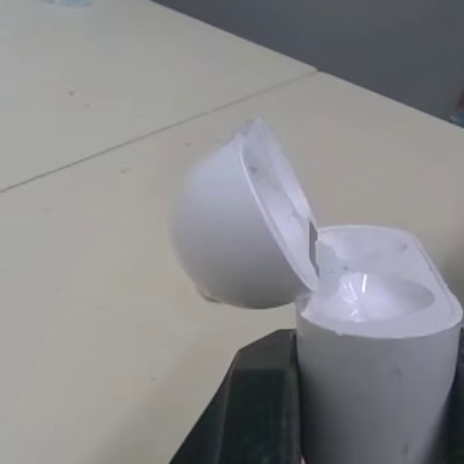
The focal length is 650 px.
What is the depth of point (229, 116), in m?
0.528
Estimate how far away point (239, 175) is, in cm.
7.4
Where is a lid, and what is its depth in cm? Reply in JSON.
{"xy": [244, 222], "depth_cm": 7.4}
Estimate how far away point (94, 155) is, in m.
0.395
